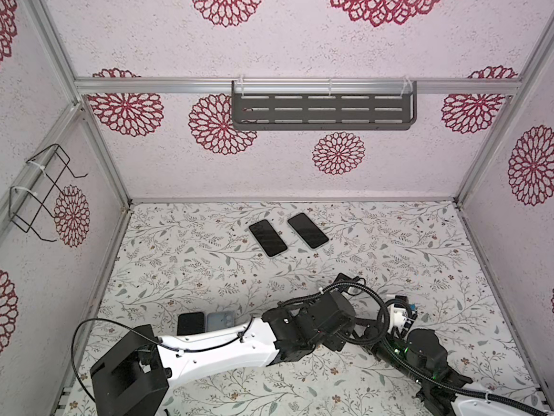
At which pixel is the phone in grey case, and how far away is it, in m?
(271, 242), 1.119 m
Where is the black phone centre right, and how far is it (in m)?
(307, 229), 1.146 m
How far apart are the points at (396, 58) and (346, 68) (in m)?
0.129
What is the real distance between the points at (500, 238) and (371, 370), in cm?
59.4
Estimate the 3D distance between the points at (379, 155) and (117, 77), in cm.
79.9
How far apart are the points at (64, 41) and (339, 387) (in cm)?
106.8
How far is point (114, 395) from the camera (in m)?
0.443
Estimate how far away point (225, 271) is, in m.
1.056
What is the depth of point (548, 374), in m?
0.904
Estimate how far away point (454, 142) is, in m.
1.118
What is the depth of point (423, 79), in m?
0.947
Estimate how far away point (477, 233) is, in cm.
121.3
